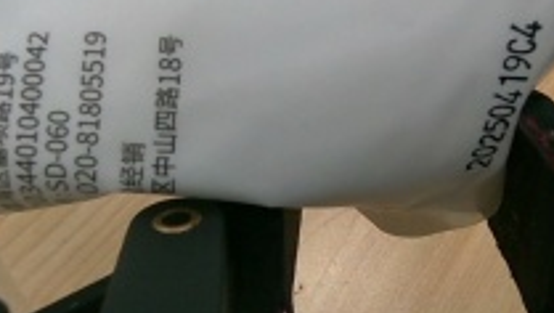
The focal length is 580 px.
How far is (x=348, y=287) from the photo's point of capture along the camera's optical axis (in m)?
0.195

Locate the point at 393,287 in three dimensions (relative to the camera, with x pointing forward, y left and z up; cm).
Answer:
(19.3, -3.9, -4.3)

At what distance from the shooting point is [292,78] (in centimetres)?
6.3

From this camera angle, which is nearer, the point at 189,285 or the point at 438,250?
the point at 189,285

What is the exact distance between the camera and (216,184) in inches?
2.64

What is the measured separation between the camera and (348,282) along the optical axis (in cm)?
19.6

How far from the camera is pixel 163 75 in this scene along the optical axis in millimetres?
63

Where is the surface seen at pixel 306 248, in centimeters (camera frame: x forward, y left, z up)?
(20.8, -1.1, -3.2)

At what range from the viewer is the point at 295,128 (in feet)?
0.212

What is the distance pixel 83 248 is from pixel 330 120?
17.6 centimetres

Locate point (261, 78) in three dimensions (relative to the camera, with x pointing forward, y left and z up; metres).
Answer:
(0.063, 0.002, 0.009)

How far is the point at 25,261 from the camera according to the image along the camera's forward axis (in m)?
0.218

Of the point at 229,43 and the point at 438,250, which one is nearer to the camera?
the point at 229,43

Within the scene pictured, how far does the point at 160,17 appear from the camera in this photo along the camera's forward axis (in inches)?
2.43

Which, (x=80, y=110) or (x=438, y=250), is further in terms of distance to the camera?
(x=438, y=250)

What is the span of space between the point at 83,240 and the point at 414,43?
18.6cm

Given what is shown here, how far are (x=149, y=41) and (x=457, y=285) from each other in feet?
0.517

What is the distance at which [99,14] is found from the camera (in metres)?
0.062

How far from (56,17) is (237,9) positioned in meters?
0.019

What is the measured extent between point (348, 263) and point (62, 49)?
0.154 metres

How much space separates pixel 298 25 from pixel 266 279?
0.032 metres
